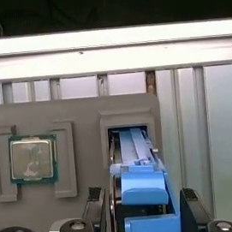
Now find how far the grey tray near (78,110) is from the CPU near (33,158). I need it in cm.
5.1

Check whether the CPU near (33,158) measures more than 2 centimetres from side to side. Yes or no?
Yes

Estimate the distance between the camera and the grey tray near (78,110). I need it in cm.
27.7

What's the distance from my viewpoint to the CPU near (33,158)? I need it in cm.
26.4

